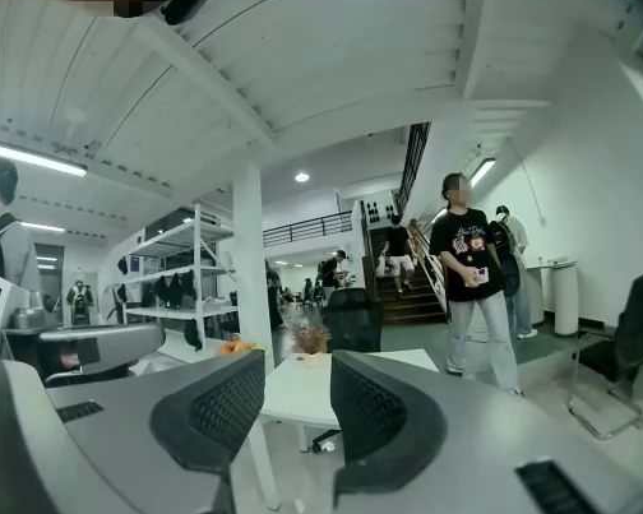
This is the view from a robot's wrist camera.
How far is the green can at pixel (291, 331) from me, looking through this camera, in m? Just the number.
no green can in this image

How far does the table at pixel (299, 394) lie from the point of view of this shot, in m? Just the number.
0.69

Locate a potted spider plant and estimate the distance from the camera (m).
not in view

